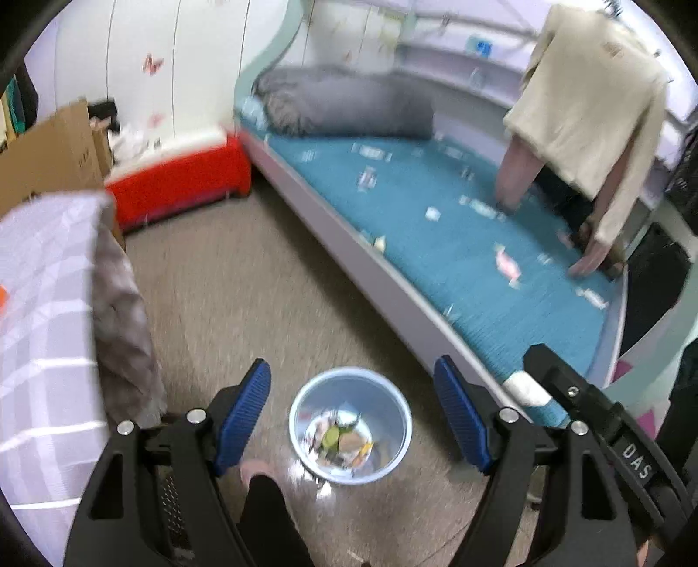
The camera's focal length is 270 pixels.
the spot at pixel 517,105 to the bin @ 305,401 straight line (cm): 95
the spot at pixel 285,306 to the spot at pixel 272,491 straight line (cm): 66
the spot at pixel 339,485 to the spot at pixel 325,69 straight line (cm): 194
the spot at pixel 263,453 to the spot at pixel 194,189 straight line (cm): 125
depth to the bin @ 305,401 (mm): 535
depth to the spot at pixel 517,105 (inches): 20
